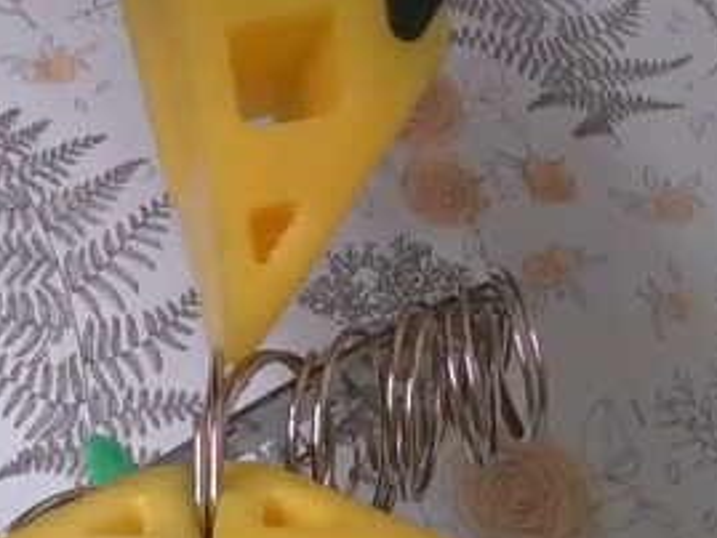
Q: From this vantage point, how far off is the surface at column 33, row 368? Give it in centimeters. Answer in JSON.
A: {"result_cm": 31}
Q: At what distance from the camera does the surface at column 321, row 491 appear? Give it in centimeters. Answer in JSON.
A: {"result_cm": 9}
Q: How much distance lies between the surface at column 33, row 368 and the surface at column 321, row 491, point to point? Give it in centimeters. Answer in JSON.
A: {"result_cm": 24}
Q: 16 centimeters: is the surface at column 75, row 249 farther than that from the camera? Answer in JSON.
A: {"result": true}
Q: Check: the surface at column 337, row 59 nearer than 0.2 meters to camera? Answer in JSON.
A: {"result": true}
